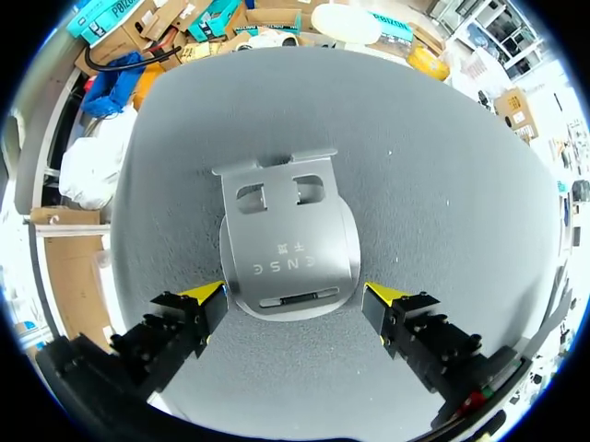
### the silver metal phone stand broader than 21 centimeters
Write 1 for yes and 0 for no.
0

